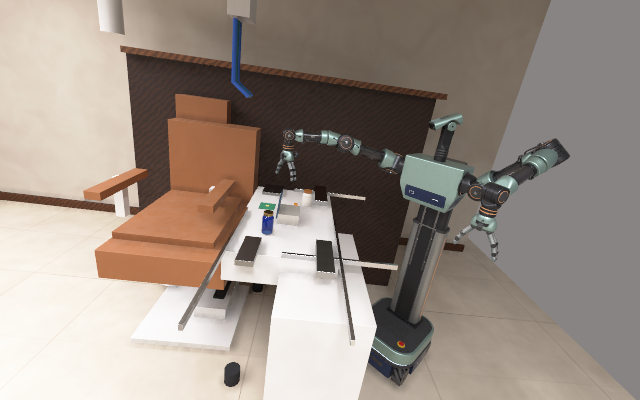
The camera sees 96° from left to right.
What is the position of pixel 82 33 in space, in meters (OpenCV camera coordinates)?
(-2.257, -1.582, 2.783)

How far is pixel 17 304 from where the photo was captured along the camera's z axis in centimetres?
200.5

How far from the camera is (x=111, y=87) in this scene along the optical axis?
2.955 metres

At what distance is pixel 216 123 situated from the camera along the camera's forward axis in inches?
82.65

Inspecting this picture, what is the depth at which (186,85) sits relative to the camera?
2.125m

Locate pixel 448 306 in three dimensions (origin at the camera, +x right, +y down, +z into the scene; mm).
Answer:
(1151, 954, 2624)

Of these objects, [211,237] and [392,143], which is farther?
[392,143]

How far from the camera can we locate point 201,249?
5.056 ft

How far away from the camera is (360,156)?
2.335 meters

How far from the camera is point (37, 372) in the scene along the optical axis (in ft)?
5.256

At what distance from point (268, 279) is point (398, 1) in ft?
9.140

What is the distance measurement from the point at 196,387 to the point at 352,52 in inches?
117.07

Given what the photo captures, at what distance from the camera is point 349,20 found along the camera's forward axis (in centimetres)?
278.7

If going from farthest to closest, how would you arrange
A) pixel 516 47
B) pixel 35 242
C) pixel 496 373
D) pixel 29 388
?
pixel 516 47 > pixel 35 242 > pixel 496 373 > pixel 29 388

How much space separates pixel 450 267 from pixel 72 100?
437.2cm

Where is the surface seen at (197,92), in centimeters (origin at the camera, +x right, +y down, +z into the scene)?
(-89.7, -78.7, 214.3)

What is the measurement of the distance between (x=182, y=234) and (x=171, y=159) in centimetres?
75.5

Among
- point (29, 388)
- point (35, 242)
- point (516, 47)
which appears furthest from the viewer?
point (516, 47)

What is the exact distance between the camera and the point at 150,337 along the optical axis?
1859 mm

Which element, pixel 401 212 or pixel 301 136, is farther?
pixel 401 212

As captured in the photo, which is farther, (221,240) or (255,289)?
(255,289)

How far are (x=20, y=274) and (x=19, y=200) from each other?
161.4cm

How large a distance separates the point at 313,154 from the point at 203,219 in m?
0.979
